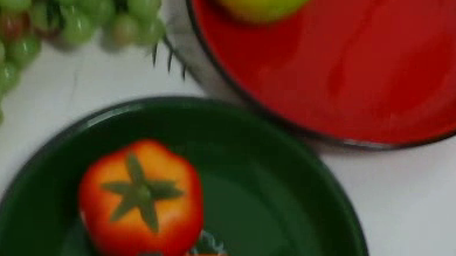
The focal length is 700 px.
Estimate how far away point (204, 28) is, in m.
0.463
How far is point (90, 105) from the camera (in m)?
0.470
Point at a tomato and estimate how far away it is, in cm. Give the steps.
Location: (139, 194)
Edges: (87, 231), (199, 180)
Apparent size = √((199 - 87)² + (231 - 180)²) = 123 px
Real size ≈ 6.8 cm
Depth = focal length × real size / apparent size = 700 × 6.8 / 123 = 38.7 cm
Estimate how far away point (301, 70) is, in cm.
49.9
